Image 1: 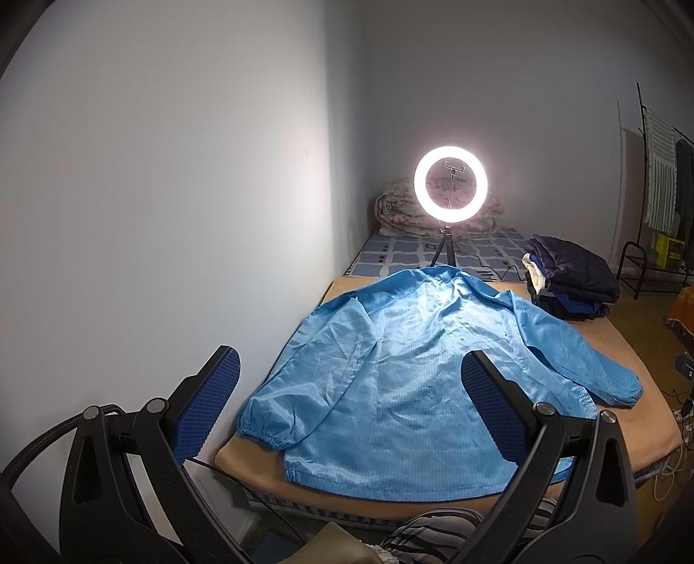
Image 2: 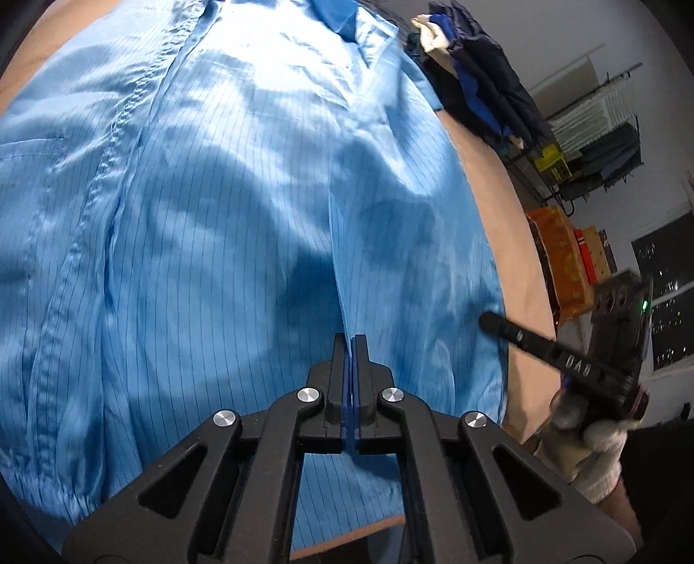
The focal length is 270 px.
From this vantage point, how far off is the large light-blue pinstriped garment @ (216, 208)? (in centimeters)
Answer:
11.9 cm
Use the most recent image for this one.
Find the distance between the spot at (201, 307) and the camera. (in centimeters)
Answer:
10.3 cm
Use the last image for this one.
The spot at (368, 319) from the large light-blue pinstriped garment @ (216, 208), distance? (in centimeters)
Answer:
9.3 cm
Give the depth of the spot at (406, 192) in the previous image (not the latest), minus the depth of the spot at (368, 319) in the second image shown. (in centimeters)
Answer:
124.7 cm
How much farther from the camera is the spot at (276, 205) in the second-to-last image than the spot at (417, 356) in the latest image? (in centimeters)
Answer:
41.2 cm
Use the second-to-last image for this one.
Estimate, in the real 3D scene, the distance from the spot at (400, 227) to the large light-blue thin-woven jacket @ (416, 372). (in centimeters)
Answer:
105.8 cm
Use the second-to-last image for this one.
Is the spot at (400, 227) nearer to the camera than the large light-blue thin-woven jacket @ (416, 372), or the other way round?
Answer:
the large light-blue thin-woven jacket @ (416, 372)
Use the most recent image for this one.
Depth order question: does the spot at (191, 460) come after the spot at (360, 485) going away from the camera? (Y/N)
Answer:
N
